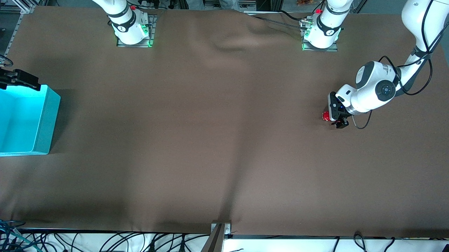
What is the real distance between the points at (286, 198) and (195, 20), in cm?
104.7
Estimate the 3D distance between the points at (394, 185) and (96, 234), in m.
1.308
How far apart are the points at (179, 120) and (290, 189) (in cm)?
60.4
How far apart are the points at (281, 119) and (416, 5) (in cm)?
62.0
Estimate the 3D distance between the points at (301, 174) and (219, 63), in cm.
69.0
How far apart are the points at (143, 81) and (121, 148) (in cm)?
36.1
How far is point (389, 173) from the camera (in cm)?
103.6
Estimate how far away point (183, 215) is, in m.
0.975
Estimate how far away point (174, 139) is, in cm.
108.2
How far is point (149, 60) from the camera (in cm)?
122.0
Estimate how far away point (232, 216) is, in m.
0.978
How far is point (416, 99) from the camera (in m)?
1.144
